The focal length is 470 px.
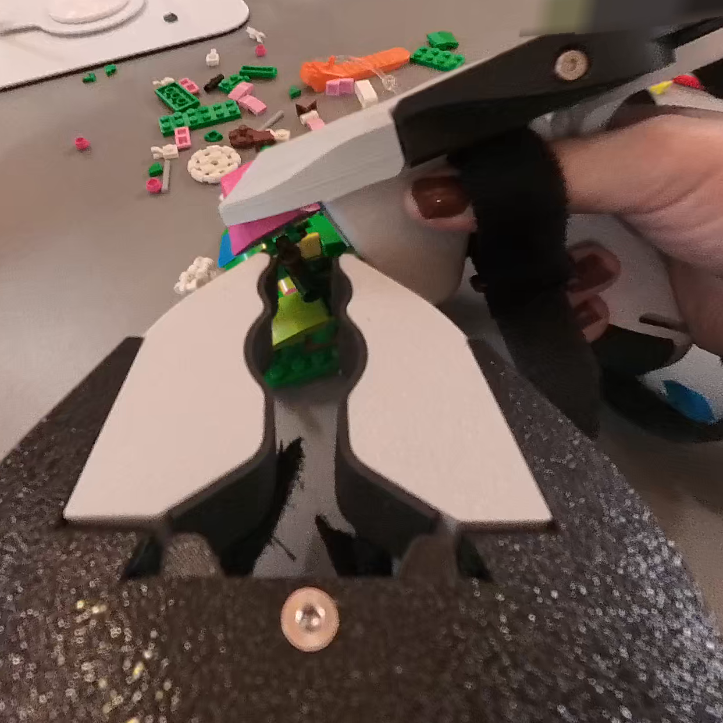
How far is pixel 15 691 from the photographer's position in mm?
46

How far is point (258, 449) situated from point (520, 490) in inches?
1.51

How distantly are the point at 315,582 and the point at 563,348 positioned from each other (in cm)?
10.2

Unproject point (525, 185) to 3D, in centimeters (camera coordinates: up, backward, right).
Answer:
(4.2, -11.1, 3.8)

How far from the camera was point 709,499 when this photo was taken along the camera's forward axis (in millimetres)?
168

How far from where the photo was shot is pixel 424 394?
86 millimetres

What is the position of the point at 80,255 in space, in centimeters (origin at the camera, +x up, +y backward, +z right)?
(5.1, -20.4, -13.5)

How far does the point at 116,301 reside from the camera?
0.19 m

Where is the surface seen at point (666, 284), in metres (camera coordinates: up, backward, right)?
(0.025, -0.151, 0.090)

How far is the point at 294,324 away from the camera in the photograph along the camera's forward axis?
0.15 meters

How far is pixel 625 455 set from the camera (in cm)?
17.3

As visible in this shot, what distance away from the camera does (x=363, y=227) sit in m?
0.12

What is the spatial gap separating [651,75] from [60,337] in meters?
0.22

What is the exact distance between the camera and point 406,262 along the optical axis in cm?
13.3

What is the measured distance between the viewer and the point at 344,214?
123mm
